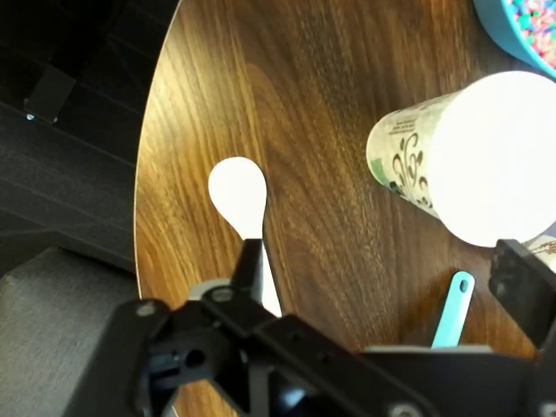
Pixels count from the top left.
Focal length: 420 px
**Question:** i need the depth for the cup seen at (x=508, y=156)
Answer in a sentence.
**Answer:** The estimated depth of the cup seen at (x=508, y=156) from the camera is 20.5 centimeters.

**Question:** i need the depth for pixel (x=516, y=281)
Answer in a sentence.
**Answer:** The estimated depth of pixel (x=516, y=281) from the camera is 13.9 centimeters.

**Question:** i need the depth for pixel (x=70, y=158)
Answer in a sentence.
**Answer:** The estimated depth of pixel (x=70, y=158) from the camera is 123.1 centimeters.

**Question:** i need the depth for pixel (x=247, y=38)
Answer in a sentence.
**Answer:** The estimated depth of pixel (x=247, y=38) from the camera is 28.2 centimeters.

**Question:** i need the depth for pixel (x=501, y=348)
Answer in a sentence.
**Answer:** The estimated depth of pixel (x=501, y=348) from the camera is 36.6 centimeters.

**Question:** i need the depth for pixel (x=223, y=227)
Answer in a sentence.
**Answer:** The estimated depth of pixel (x=223, y=227) from the camera is 30.2 centimeters.

